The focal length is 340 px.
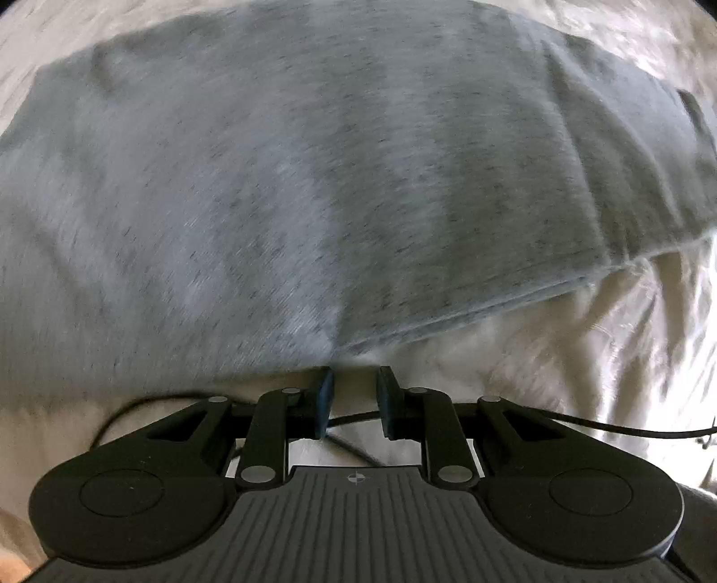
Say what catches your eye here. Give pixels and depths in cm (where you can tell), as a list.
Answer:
- black cable [627, 431]
- cream patterned bedspread [583, 350]: 13.3 cm

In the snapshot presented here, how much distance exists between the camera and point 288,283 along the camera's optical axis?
0.13 m

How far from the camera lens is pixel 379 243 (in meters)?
0.13

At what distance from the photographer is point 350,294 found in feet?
0.42

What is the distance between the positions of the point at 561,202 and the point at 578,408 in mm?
103

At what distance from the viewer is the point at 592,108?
138 mm

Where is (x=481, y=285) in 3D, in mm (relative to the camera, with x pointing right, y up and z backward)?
(50, 6, -129)

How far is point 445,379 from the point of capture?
5.18 inches

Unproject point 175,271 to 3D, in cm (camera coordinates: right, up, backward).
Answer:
(-8.0, 1.3, -12.7)

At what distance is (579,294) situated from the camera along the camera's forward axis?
13.4 centimetres

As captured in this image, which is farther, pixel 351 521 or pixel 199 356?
pixel 199 356

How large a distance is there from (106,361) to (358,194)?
0.14 metres

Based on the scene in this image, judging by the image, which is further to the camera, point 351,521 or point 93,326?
point 93,326

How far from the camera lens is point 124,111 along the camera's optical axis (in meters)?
0.12

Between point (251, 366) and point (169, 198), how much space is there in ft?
0.28

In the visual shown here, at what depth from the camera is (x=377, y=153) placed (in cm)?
13.1

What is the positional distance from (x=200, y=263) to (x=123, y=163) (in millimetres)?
76
